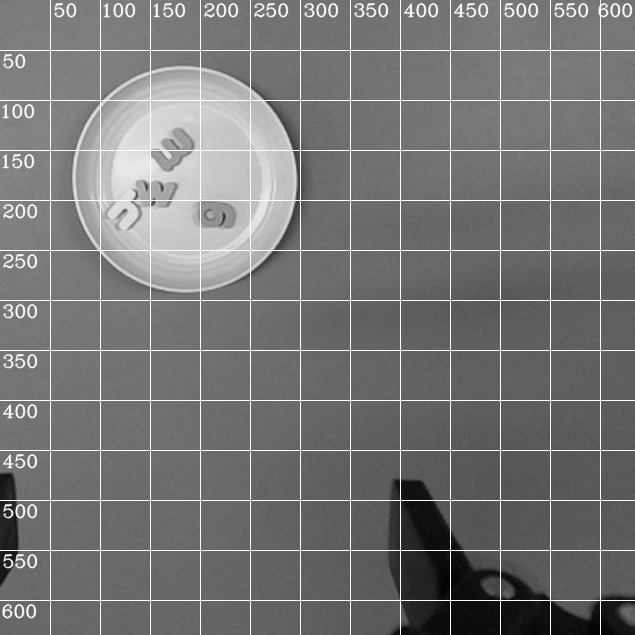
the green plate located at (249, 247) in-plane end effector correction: 1.3 centimeters right, 4.6 centimeters up
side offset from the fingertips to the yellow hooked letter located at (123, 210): 10.2 centimeters left
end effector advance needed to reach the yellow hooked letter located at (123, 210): 42.5 centimeters
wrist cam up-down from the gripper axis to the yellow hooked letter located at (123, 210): 8.0 centimeters up
